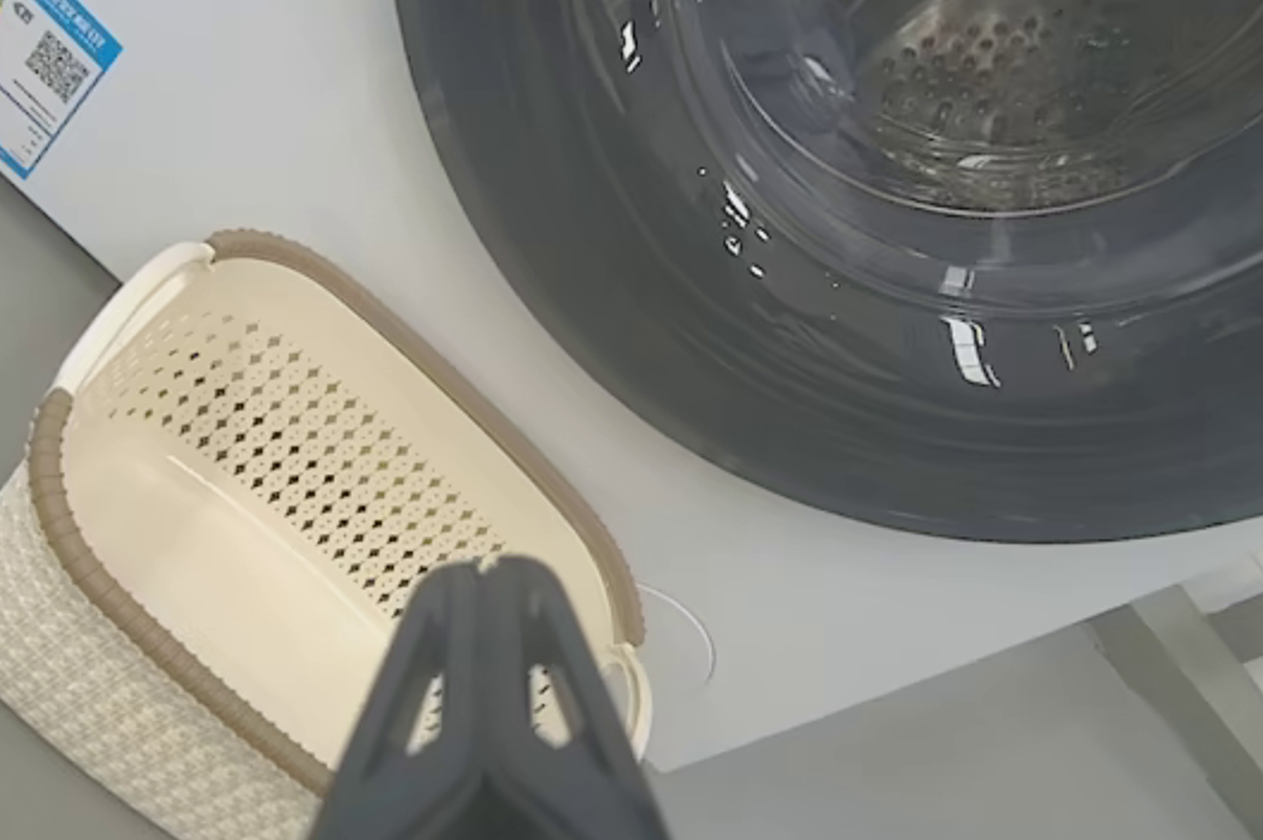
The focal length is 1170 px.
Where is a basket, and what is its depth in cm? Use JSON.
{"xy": [280, 466], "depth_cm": 60.1}
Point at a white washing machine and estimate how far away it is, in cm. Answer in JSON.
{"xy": [1106, 48], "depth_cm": 44.1}
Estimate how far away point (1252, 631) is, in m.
1.618
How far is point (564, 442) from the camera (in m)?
0.579
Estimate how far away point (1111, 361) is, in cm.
45.2
